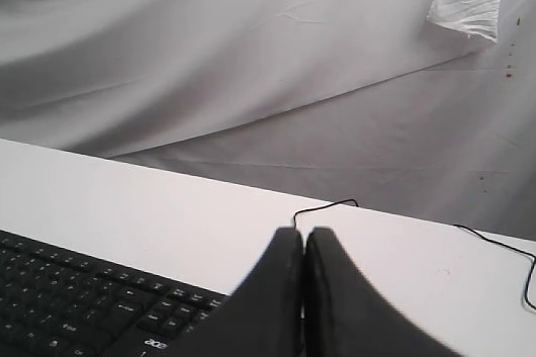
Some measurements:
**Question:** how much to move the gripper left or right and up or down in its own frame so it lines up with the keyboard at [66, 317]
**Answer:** 193 millimetres left, 206 millimetres down.

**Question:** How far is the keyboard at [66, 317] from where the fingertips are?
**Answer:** 376 millimetres.

